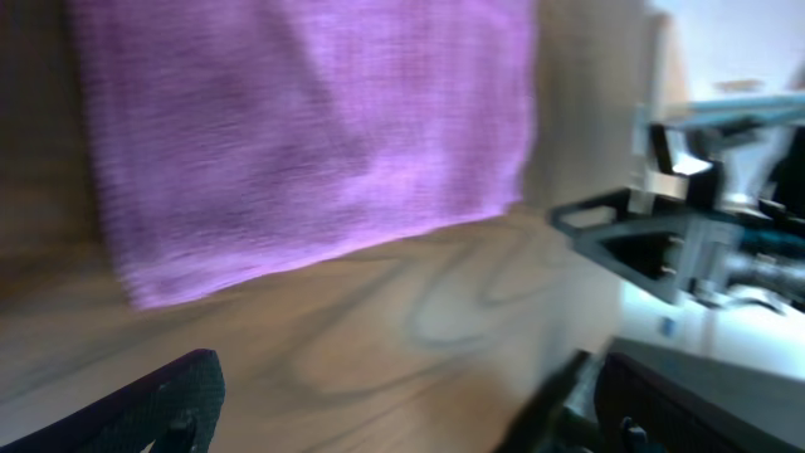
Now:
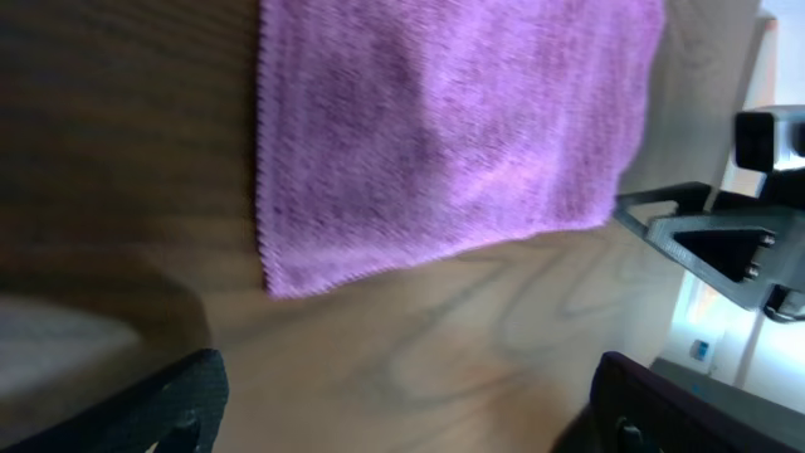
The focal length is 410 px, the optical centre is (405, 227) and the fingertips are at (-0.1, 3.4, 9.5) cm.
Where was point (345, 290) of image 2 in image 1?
[219, 298]
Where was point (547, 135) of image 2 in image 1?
[424, 139]
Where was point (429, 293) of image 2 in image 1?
[321, 294]
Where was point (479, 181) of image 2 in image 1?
[353, 187]
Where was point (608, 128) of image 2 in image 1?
[488, 127]
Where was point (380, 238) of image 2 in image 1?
[251, 246]
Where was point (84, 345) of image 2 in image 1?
out of view
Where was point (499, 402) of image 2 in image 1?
[430, 392]
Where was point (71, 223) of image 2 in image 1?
out of view
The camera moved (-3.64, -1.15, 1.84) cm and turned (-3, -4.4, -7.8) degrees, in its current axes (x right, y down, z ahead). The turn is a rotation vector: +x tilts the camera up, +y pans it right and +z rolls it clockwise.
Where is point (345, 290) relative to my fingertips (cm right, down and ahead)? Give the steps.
In image 1: (219, 298)
Lens distortion: small
Corrected for the turn = (219, 298) rotated by (3, 4.4, 7.8) degrees = (251, 251)
Parallax in x = 251 - 345 = -94 px
Pixels from centre = 251 - 405 = -154 px
Depth = (focal length * move right - pixels from centre * move ahead) / parallax = (410 * (-3.64) - (-154) * 1.84) / (-94) = (-1492.4 - (-283.36)) / (-94) = -1209.04 / (-94) = 12.9 cm
Right of the camera = (x - centre x) * depth / focal length = (345 - 405) * 12.9 / 410 = -1.9 cm
Down from the camera = (y - centre y) * depth / focal length = (290 - 227) * 12.9 / 410 = 2.0 cm
From the fingertips = (right, down, depth) - fingertips = (-1.9, 2.0, 12.9) - (-0.1, 3.4, 9.5) = (-1.8, -1.4, 3.4) cm
Between the fingers? no
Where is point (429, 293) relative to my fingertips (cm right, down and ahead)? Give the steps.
In image 1: (321, 294)
Lens distortion: small
Corrected for the turn = (321, 294) rotated by (3, 4.4, 7.8) degrees = (347, 262)
Parallax in x = 347 - 429 = -82 px
Pixels from centre = 347 - 405 = -58 px
Depth = (focal length * move right - pixels from centre * move ahead) / parallax = (410 * (-3.64) - (-58) * 1.84) / (-82) = (-1492.4 - (-106.72)) / (-82) = -1385.68 / (-82) = 16.9 cm
Right of the camera = (x - centre x) * depth / focal length = (429 - 405) * 16.9 / 410 = 1.0 cm
Down from the camera = (y - centre y) * depth / focal length = (293 - 227) * 16.9 / 410 = 2.7 cm
From the fingertips = (right, down, depth) - fingertips = (1.0, 2.7, 16.9) - (-0.1, 3.4, 9.5) = (1.1, -0.7, 7.4) cm
Between the fingers? no
